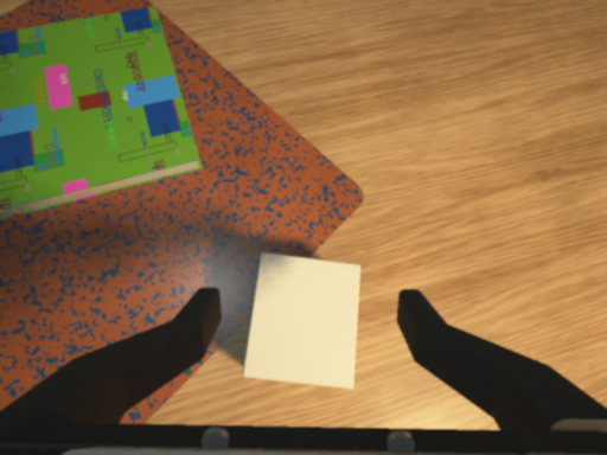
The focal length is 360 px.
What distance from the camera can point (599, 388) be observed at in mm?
248

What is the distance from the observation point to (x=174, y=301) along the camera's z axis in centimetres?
24.3

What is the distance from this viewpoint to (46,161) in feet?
0.83

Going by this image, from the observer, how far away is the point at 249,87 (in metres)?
0.30

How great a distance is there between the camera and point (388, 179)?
0.29 m

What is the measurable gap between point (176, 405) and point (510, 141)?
33.1cm

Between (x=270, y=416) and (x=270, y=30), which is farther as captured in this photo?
(x=270, y=30)

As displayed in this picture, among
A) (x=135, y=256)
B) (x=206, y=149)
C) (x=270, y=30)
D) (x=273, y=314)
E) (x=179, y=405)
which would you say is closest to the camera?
(x=273, y=314)

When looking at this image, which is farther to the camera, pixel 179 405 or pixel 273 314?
pixel 179 405

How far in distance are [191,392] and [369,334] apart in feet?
0.40

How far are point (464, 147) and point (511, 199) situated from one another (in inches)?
2.26

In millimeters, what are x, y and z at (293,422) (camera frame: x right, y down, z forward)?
(-6, 124, 226)

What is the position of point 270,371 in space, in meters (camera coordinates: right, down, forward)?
(-0.017, 0.076, 0.187)

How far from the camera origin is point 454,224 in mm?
279

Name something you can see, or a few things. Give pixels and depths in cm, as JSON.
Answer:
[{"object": "box", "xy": [304, 321], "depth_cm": 19.6}, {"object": "book", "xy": [89, 110], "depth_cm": 26.8}]

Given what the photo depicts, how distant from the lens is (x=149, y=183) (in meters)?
0.27

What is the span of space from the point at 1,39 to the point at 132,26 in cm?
9.9

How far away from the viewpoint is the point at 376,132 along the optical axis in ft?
0.98
